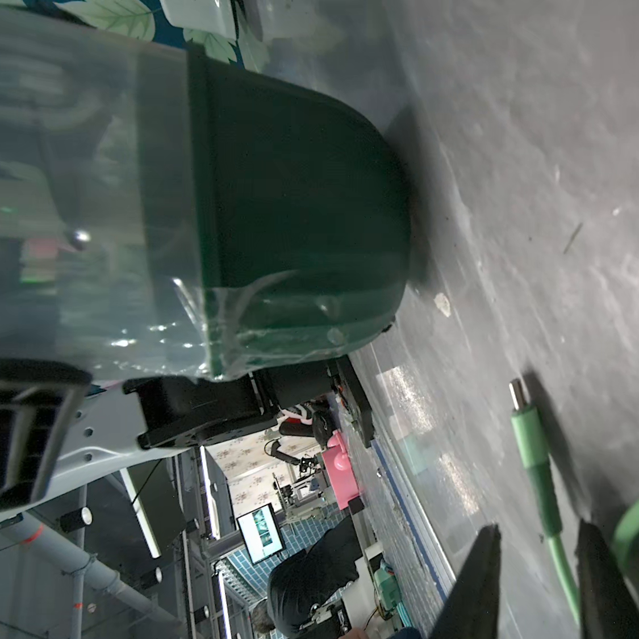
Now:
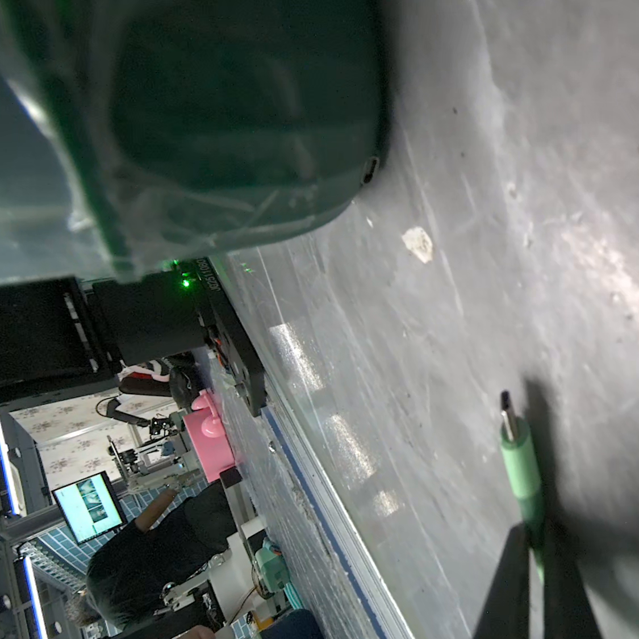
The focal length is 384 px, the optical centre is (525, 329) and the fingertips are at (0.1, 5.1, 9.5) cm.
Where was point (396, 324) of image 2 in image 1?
[439, 363]
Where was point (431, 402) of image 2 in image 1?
[465, 422]
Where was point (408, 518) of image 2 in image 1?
[466, 523]
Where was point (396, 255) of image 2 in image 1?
[433, 313]
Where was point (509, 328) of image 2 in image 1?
[494, 360]
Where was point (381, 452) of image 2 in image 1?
[444, 468]
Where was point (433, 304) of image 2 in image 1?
[455, 346]
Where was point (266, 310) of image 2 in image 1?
[369, 360]
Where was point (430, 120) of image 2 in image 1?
[437, 224]
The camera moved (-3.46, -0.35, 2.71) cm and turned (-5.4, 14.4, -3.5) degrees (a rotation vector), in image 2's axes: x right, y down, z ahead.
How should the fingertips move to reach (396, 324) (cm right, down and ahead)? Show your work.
In image 1: (439, 363)
Lens distortion: small
With the camera's turn undone = (439, 363) rotated by (5.4, -14.4, 3.5) degrees = (329, 319)
Parallax in x = 329 - 396 = -67 px
Pixels from centre = 329 - 525 = -196 px
Depth = (focal length * move right - pixels from centre * move ahead) / parallax = (384 * (-3.46) - (-196) * 2.71) / (-67) = (-1328.64 - (-531.16)) / (-67) = -797.48 / (-67) = 11.9 cm
Right of the camera = (x - centre x) * depth / focal length = (396 - 525) * 11.9 / 384 = -4.0 cm
Down from the camera = (y - centre y) * depth / focal length = (324 - 329) * 11.9 / 384 = -0.2 cm
Offset = (right, down, depth) - fingertips = (-4.0, -0.2, 11.9) - (0.1, 5.1, 9.5) = (-4.1, -5.3, 2.4) cm
Between the fingers? no
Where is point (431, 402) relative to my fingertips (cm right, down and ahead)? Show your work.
In image 1: (465, 422)
Lens distortion: small
With the camera's turn undone = (465, 422) rotated by (5.4, -14.4, 3.5) degrees = (357, 383)
Parallax in x = 357 - 431 = -74 px
Pixels from centre = 357 - 525 = -168 px
Depth = (focal length * move right - pixels from centre * move ahead) / parallax = (384 * (-3.46) - (-168) * 2.71) / (-74) = (-1328.64 - (-455.28)) / (-74) = -873.36 / (-74) = 11.8 cm
Right of the camera = (x - centre x) * depth / focal length = (431 - 525) * 11.8 / 384 = -2.9 cm
Down from the camera = (y - centre y) * depth / focal length = (402 - 329) * 11.8 / 384 = 2.2 cm
Offset = (right, down, depth) - fingertips = (-2.9, 2.2, 11.8) - (0.1, 5.1, 9.5) = (-3.0, -2.9, 2.3) cm
Between the fingers? no
